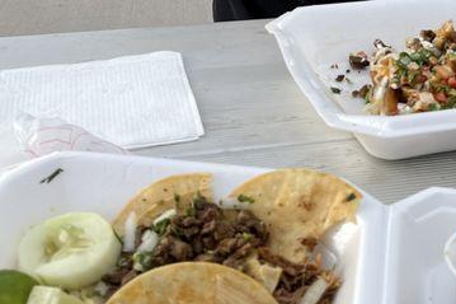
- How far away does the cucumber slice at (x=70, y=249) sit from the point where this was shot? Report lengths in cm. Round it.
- ~53cm
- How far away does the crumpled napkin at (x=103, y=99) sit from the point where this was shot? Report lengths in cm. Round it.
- ~74cm
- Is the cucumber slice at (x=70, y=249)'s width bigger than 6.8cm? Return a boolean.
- false
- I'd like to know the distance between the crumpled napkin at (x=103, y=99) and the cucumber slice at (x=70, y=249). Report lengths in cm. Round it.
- ~24cm
